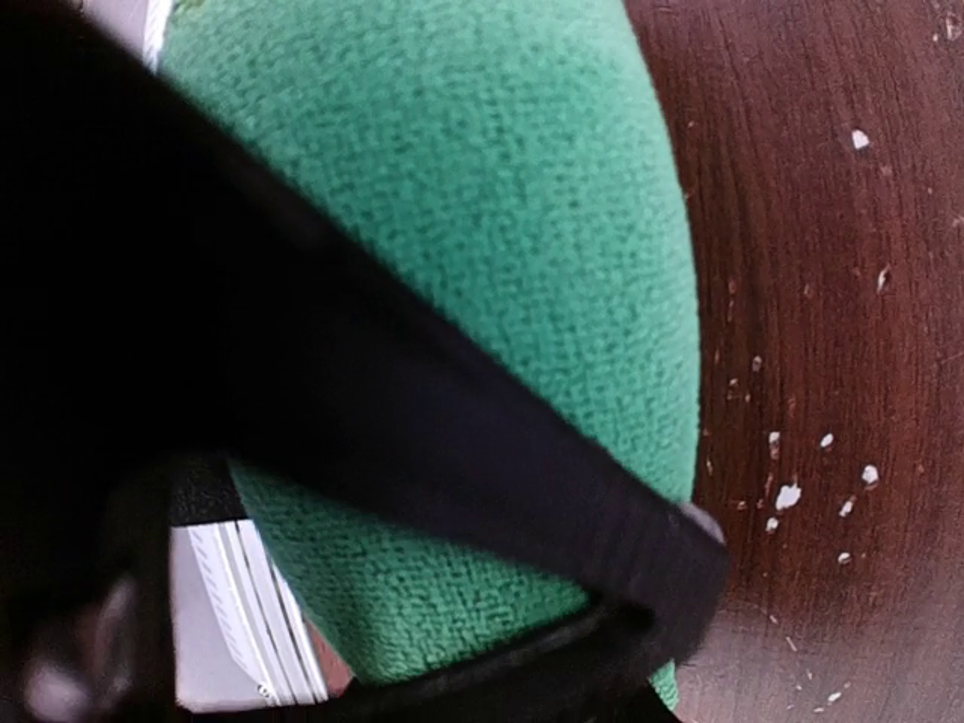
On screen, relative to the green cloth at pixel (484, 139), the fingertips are lower.
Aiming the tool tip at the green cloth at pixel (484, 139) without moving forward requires 0.1 in left and 3.4 in up.
